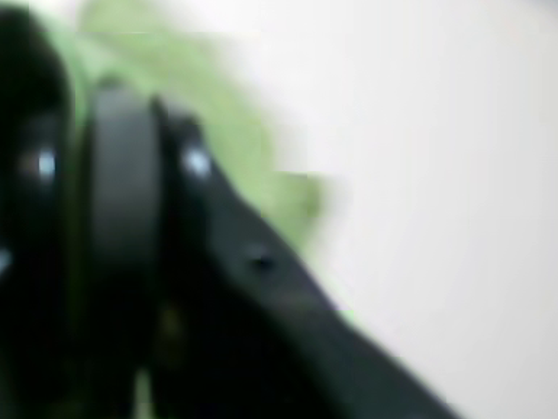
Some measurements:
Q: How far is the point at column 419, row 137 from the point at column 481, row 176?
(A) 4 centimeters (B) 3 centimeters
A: (A)
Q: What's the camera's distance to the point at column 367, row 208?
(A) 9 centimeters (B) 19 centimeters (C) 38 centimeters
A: (C)
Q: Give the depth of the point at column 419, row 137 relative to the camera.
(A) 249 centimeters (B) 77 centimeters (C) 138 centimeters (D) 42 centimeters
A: (D)
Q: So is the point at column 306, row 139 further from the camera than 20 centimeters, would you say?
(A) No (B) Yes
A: (B)
